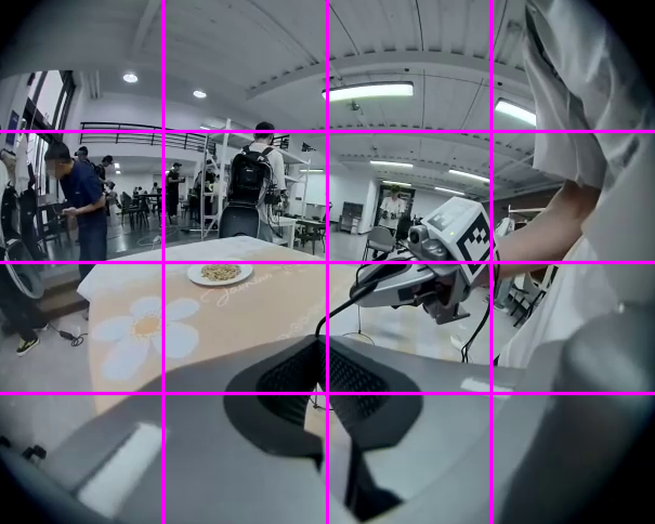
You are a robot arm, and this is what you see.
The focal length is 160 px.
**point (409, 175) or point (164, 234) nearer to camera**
Point (164, 234) sits closer.

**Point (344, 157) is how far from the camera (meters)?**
That's 4.57 m.

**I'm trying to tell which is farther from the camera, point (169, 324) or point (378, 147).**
Point (378, 147) is farther.

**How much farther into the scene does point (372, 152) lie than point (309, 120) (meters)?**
Something like 1.23 m.

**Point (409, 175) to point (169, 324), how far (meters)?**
Somewhere around 5.99 m.

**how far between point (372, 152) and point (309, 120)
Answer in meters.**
Looks like 2.16 m.

